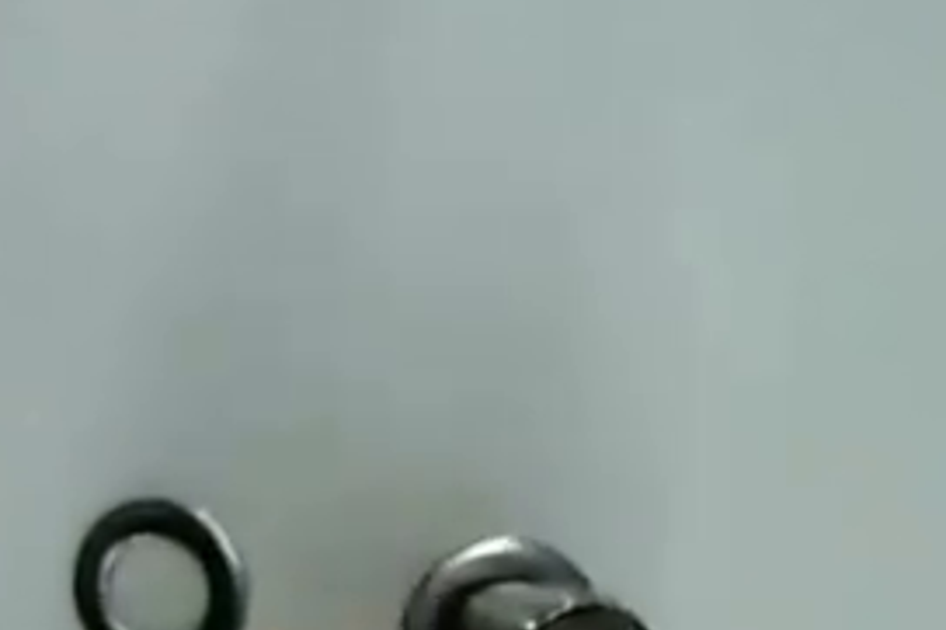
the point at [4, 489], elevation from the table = 0 mm.
